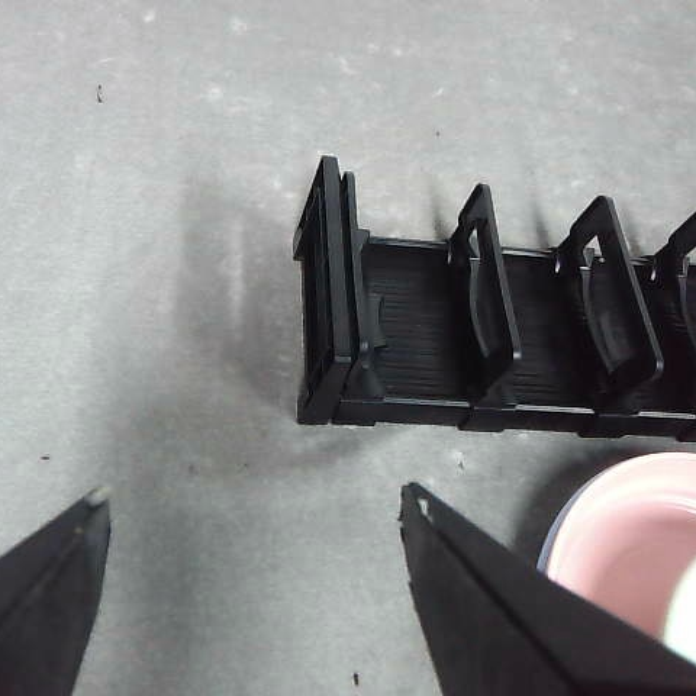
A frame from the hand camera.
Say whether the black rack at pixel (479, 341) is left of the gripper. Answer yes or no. no
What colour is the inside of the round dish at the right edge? Pink
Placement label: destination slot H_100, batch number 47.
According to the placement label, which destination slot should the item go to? The item should go to slot H_100.
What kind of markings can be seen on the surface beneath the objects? The surface has pale smudges and a few small dark specks.
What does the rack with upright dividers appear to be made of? It appears to be made of plastic.
